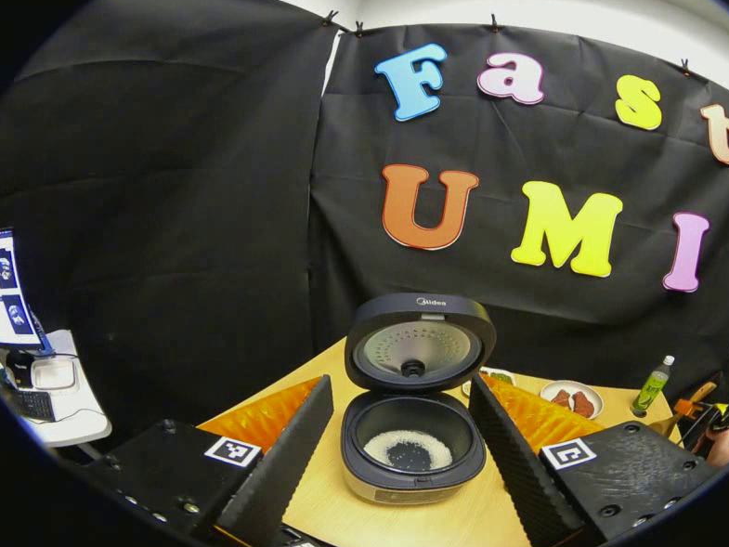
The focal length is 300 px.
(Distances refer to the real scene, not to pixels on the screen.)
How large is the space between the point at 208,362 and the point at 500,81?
1384 millimetres

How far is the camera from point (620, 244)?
62.8cm

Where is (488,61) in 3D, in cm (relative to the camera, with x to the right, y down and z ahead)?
(36.5, -77.3, 65.7)

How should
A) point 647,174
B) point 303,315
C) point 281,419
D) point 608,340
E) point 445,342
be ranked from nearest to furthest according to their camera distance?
point 281,419 < point 445,342 < point 647,174 < point 608,340 < point 303,315

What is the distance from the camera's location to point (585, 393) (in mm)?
543

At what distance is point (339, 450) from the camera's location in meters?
0.474

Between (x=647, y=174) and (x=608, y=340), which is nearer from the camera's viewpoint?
(x=647, y=174)

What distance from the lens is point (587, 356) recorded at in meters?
0.733

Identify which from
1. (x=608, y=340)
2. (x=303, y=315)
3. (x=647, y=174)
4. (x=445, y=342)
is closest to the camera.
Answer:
(x=445, y=342)

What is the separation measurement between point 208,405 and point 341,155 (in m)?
1.109

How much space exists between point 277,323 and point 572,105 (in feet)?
4.248

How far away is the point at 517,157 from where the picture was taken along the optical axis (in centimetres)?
73.1

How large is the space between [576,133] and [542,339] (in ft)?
2.432

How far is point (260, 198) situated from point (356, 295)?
0.512 meters

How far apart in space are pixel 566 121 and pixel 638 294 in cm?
65.4

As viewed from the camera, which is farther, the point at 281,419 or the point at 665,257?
the point at 665,257

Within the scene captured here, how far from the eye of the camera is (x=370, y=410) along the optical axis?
446 mm

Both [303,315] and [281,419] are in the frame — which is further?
[303,315]

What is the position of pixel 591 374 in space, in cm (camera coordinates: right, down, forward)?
(74.6, 41.6, 73.6)

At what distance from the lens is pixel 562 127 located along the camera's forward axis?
0.630 m

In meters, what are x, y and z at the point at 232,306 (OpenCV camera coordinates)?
(-0.428, 0.122, 0.887)

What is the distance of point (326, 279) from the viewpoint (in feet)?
3.612

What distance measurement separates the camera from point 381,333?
1.324 ft
